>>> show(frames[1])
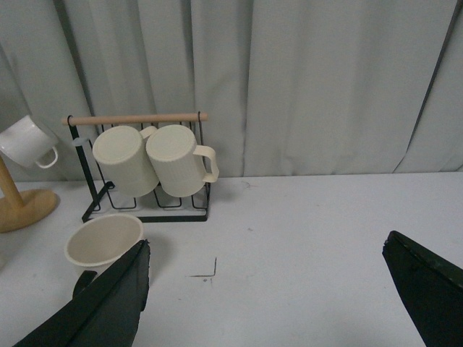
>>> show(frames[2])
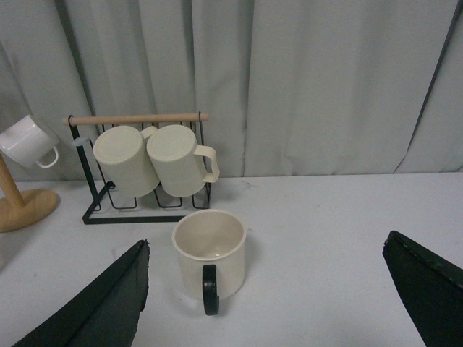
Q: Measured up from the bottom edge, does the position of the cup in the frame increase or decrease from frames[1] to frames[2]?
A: Decrease.
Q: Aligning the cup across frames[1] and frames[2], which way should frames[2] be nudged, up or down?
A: Up.
